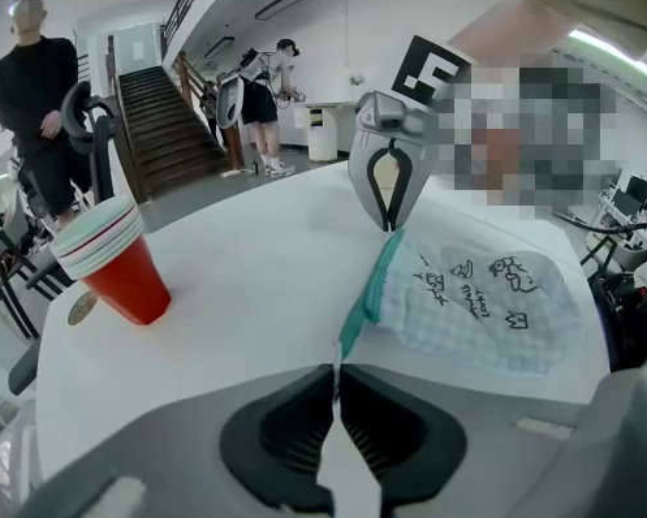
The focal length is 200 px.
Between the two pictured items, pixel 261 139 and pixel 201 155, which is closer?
pixel 261 139

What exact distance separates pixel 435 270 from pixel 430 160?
11.4 centimetres

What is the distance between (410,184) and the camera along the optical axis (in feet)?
0.635

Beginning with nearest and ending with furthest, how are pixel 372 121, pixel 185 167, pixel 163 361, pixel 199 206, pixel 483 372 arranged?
pixel 483 372, pixel 163 361, pixel 372 121, pixel 199 206, pixel 185 167

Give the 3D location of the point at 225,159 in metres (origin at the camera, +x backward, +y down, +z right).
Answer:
(-2.650, -1.519, -1.480)

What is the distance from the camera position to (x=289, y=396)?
6.4 centimetres

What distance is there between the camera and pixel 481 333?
4.05 inches

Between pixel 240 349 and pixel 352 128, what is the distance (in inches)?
116.76

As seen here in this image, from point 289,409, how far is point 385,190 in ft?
1.298

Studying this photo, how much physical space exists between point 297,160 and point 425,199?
2.828 m

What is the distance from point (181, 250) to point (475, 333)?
0.323 metres

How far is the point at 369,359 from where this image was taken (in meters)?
0.120

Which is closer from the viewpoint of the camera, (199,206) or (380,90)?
(380,90)

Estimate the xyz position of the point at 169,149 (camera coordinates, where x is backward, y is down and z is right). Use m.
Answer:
(-2.240, -1.616, -2.229)

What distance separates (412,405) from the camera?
0.053 m

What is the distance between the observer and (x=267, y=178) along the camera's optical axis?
2.106 metres

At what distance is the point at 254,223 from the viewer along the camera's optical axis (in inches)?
10.89

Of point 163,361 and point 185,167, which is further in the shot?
point 185,167

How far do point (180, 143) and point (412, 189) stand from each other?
11.530ft

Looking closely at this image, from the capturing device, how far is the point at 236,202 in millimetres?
345

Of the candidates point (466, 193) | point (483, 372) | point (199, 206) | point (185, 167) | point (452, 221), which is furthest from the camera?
point (185, 167)

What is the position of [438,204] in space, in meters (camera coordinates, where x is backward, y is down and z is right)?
(-0.323, -0.102, 0.209)

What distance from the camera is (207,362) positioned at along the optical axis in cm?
12.0
